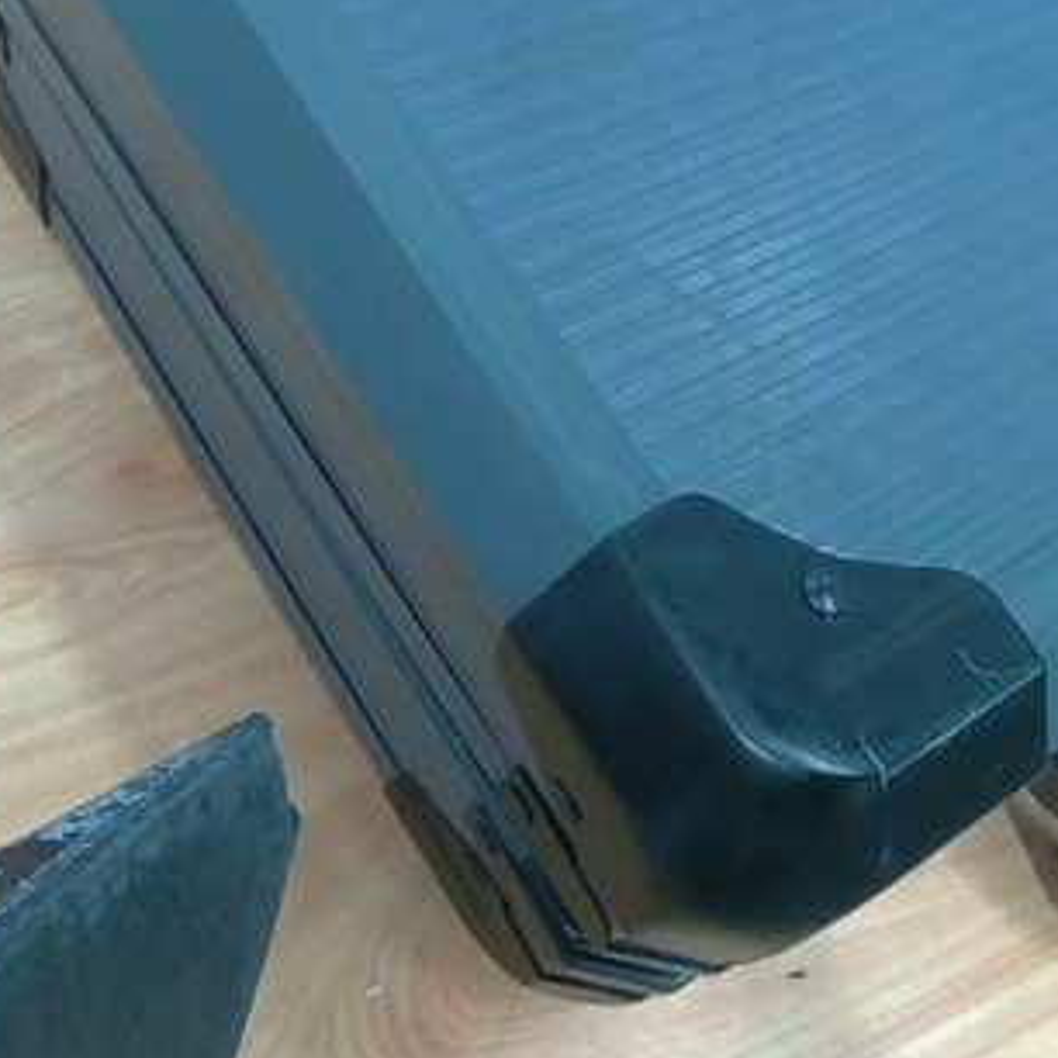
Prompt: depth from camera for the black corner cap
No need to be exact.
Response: The black corner cap sits about 6 inches away.

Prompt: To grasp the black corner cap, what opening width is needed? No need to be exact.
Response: 2 inches

